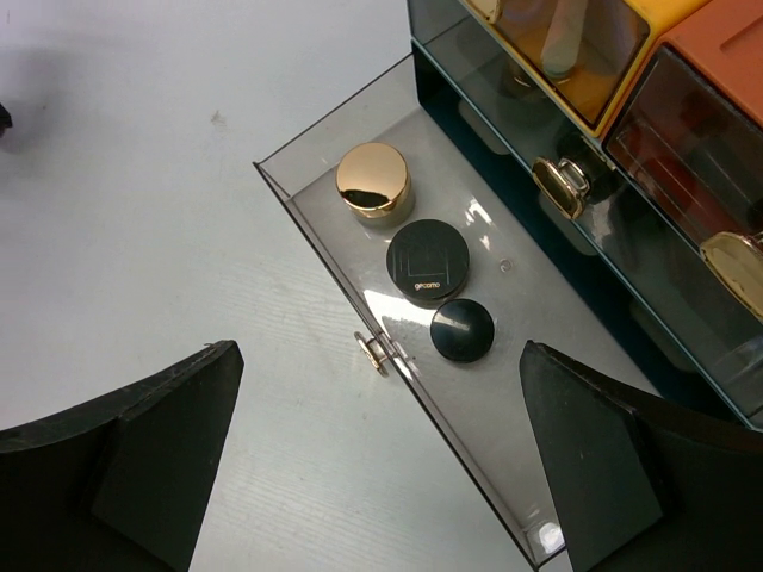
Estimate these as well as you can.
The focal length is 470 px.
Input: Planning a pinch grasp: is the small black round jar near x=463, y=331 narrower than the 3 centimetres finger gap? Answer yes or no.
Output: no
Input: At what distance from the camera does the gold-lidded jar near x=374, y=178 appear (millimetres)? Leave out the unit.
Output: 351
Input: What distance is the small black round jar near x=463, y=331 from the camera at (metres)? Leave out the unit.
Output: 0.33
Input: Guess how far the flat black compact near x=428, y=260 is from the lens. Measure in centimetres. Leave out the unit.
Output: 35
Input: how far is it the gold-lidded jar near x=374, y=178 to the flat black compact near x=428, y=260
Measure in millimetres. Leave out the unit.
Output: 73
